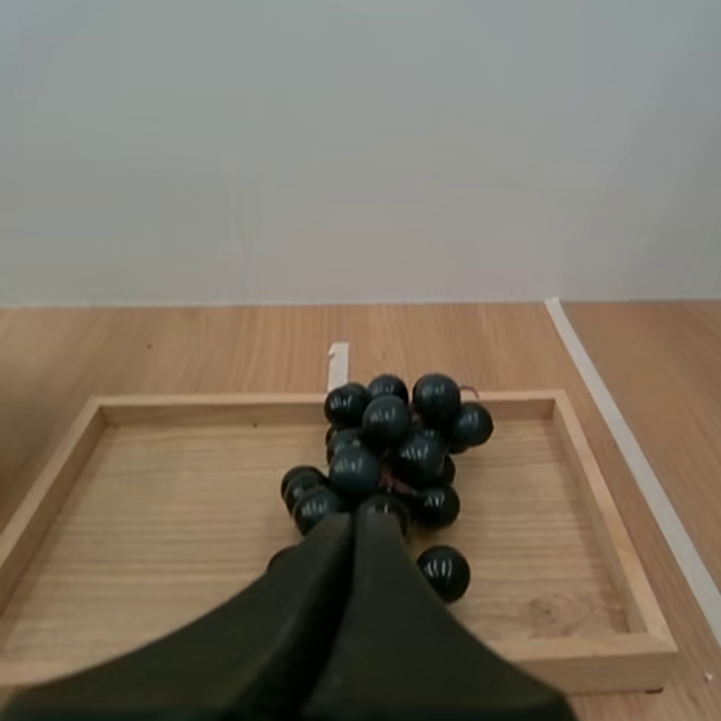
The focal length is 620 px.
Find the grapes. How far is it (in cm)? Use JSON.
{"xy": [393, 439], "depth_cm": 26.3}
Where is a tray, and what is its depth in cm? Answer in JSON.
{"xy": [124, 543], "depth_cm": 26.9}
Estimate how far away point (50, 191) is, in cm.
41.4
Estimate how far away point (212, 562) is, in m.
0.262
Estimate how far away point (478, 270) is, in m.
0.477
